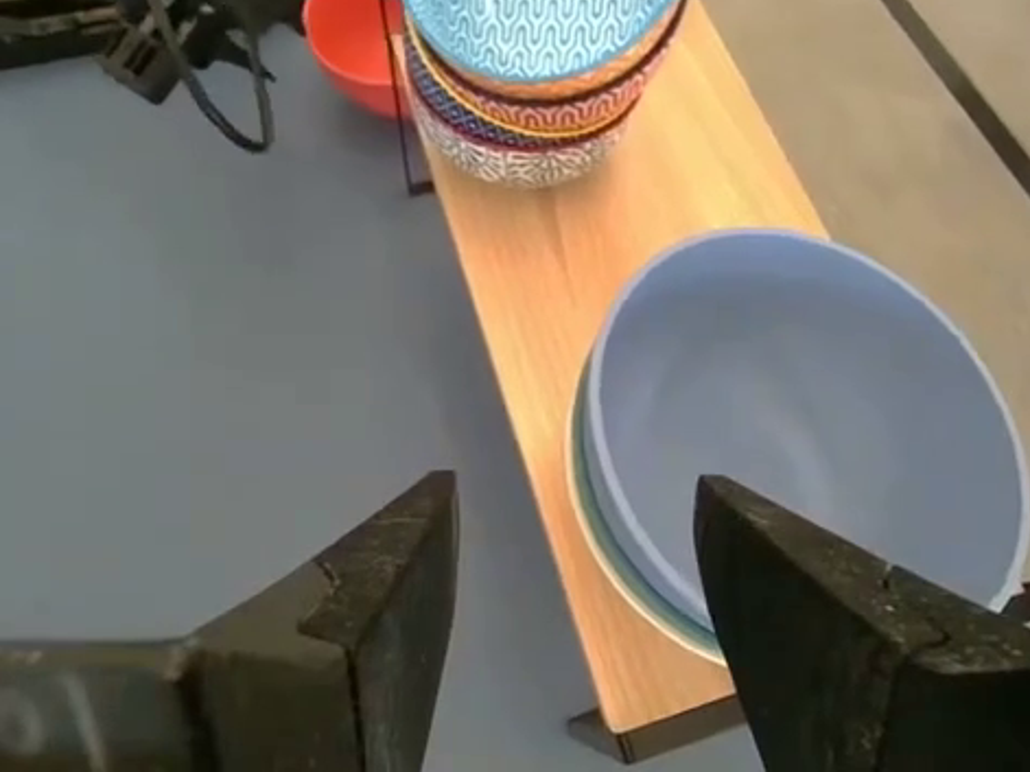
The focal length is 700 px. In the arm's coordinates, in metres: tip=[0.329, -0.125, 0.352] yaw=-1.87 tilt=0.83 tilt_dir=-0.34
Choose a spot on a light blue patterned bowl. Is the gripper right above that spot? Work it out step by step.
Light blue patterned bowl: at (512, 31)
Where the gripper would land: (504, 679)
Gap right in the image ≈ -0.007 m
Gap up in the image ≈ 0.223 m
Image right, in the arm's axes = (cos(yaw), sin(yaw)) = (cos(-1.87), sin(-1.87)) = (-0.295, -0.956)
Image up, in the arm's axes = (-sin(yaw), cos(yaw)) = (0.956, -0.295)
Move = gap right × image right + gap up × image up = -0.007 × (-0.295, -0.956) + 0.223 × (0.956, -0.295) = (0.215, -0.059) m
Goal = tip + move = (0.329, -0.125) + (0.215, -0.059) = (0.544, -0.184) m
Length of the move = √(0.215² + (-0.059)²) = 0.223 m
Lined up (within 0.02 m)? 0.223 ≥ 0.02, so no
